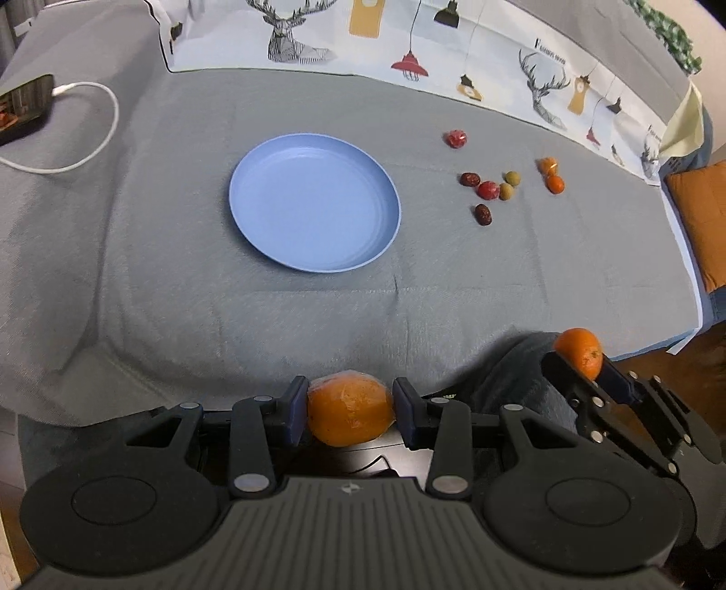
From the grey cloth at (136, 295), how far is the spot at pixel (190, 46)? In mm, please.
460 mm
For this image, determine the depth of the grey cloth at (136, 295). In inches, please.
11.6 in
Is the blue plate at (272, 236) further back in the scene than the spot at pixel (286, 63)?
No
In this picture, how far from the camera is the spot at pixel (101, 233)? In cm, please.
27.3 cm
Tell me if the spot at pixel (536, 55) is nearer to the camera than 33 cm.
No
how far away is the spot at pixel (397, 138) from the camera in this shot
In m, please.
0.473 m
